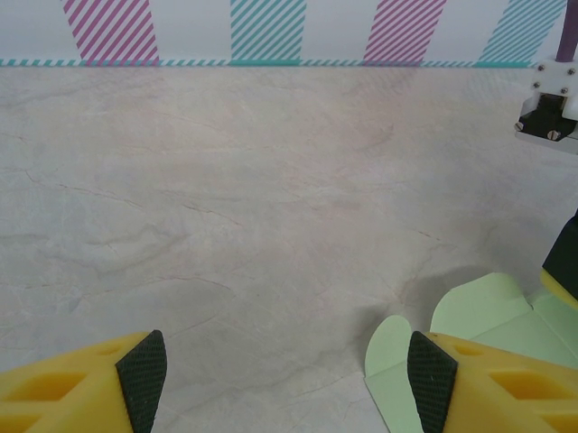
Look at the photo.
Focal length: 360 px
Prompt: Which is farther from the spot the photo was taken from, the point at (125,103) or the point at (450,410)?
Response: the point at (125,103)

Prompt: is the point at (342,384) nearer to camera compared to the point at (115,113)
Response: yes

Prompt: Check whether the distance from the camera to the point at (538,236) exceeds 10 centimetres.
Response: yes

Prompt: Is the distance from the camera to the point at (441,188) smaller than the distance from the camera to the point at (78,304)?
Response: no

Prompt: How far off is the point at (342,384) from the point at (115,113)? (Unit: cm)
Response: roughly 31.5 centimetres

